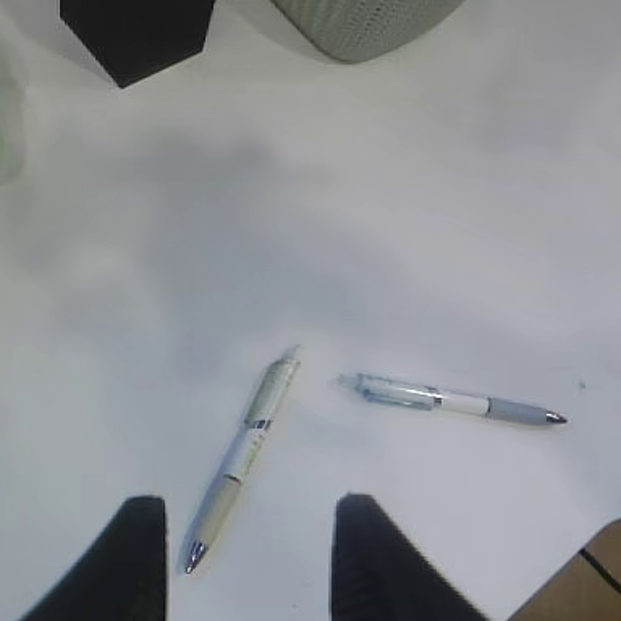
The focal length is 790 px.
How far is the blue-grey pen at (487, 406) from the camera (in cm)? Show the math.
True size: about 14.4 cm
Opposite edges: (342, 384), (566, 419)
Size in pixels = sqrt((566 - 342)^2 + (419 - 384)^2) = 227 px
Distance = focal length * true size / size in pixels = 790 * 14.4 / 227 = 50.1 cm
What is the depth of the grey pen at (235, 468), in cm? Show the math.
True size: about 14.8 cm
Opposite edges: (186, 573), (293, 348)
Size in pixels = sqrt((293 - 186)^2 + (573 - 348)^2) = 249 px
Distance = focal length * true size / size in pixels = 790 * 14.8 / 249 = 47.0 cm
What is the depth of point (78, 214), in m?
0.487
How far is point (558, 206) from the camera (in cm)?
58.1
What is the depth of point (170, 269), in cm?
48.7
